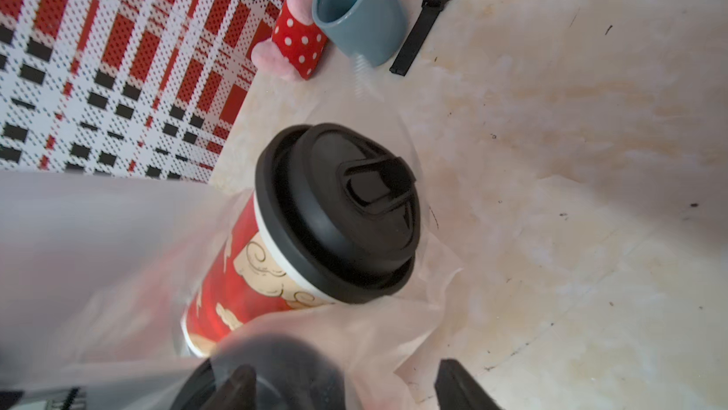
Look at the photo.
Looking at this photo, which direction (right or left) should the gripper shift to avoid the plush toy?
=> right
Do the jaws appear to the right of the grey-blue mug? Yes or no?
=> no
